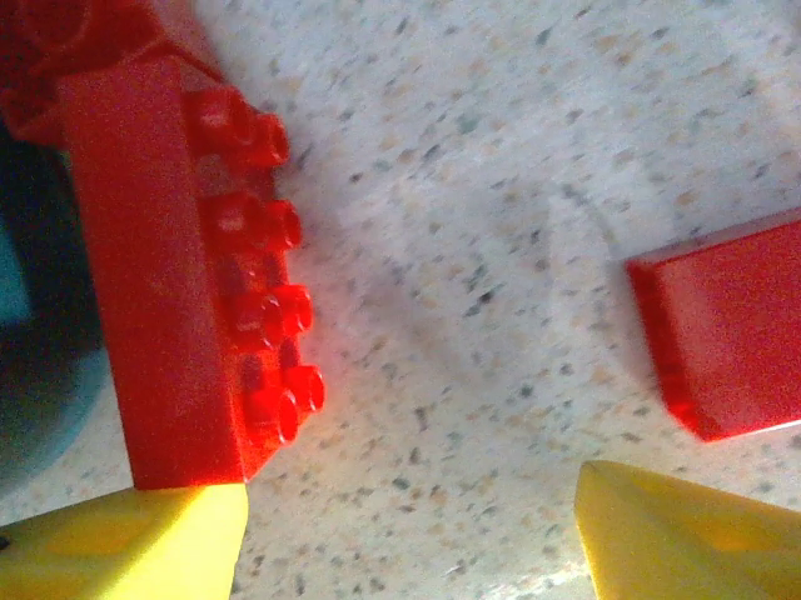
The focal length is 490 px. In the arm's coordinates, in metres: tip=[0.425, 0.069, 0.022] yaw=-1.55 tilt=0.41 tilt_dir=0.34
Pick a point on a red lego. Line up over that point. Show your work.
Red lego: at (719, 296)
Where the gripper would land: (415, 466)
Error right in the picture ≈ 0.051 m
Error up in the picture ≈ 0.037 m
Picture right, in the arm's axes = (cos(yaw), sin(yaw)) = (cos(-1.55), sin(-1.55)) = (0.021, -1.000)
Picture up, in the arm's axes = (-sin(yaw), cos(yaw)) = (1.000, 0.021)
Move = error right × picture right + error up × picture up = 0.051 × (0.021, -1.000) + 0.037 × (1.000, 0.021) = (0.038, -0.050) m
Goal = tip + move = (0.425, 0.069) + (0.038, -0.050) = (0.463, 0.019) m
Length of the move = √(0.038² + (-0.050)²) = 0.063 m
Lined up before moving (within 0.02 m)? 0.063 ≥ 0.02, so no
